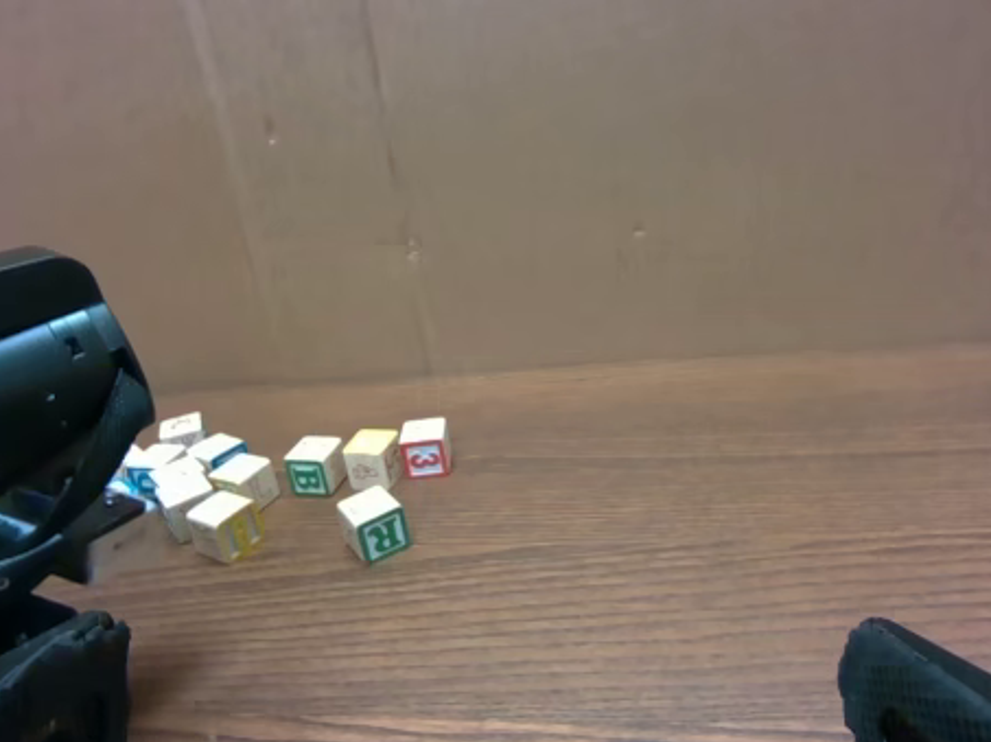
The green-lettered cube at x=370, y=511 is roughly 4 centimetres across.
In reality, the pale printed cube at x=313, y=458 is 4 centimetres wide.
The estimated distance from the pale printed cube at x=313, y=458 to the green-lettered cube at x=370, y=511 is 9 centimetres.
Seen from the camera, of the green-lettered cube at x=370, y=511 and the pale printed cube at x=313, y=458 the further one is the pale printed cube.
